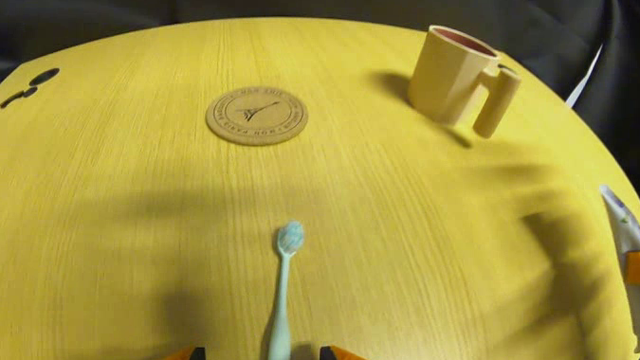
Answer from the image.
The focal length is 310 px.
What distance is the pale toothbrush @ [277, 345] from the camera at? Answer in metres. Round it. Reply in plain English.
The depth is 0.13 m.

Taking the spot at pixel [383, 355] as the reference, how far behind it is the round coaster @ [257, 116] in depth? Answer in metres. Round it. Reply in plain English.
Something like 0.12 m.

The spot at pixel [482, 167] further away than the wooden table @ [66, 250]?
yep

